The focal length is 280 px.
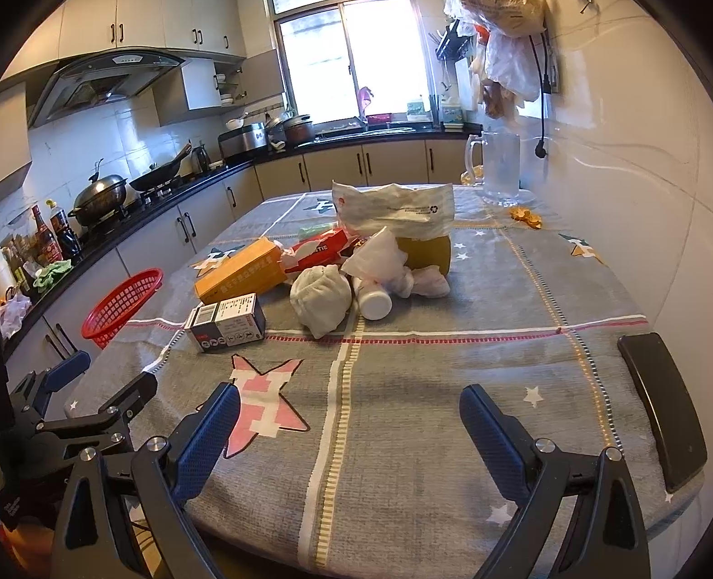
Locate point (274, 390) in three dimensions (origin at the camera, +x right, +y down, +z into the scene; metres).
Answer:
(-0.064, 0.078, 0.200)

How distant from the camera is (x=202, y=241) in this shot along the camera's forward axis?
122.4cm

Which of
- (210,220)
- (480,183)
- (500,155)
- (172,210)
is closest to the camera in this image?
(500,155)

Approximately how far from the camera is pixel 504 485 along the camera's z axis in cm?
6.1

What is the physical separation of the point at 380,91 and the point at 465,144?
0.89 meters

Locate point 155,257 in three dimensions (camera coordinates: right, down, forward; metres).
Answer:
(-0.828, -0.145, 0.928)

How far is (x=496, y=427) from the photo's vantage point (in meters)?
0.08

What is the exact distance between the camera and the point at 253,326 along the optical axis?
24.8 cm

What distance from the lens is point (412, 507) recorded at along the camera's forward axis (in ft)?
0.39

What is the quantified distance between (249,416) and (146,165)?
73.82 inches

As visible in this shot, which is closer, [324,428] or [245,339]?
[324,428]

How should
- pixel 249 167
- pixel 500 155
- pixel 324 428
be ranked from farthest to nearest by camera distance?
pixel 249 167 → pixel 500 155 → pixel 324 428

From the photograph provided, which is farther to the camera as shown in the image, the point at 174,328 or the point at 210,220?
the point at 210,220

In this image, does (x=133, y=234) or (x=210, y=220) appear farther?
(x=210, y=220)

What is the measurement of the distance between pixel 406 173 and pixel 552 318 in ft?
4.88

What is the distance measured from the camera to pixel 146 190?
1128 mm

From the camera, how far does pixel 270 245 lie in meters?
0.29

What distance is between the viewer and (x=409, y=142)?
142.7 cm

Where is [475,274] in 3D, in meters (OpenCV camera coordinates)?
(0.139, -0.018, 0.304)

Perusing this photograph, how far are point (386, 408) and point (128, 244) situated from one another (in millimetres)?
1101

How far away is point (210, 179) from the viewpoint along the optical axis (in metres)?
1.23

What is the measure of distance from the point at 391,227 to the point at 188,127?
219.7cm

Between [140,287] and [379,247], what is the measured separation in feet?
1.75
